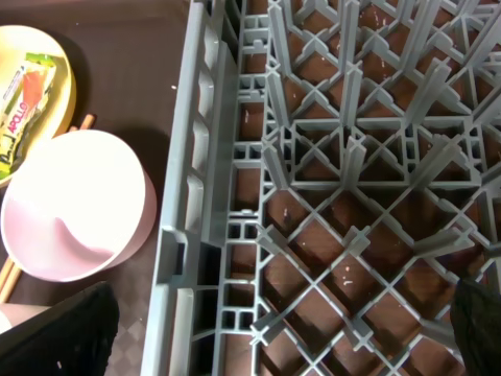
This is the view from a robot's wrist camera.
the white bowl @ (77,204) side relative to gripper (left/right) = left
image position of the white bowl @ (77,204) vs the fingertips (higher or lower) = higher
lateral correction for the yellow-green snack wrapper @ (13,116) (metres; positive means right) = -0.260
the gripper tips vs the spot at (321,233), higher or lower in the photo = lower
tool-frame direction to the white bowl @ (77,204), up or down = down
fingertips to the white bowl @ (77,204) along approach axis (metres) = 0.193
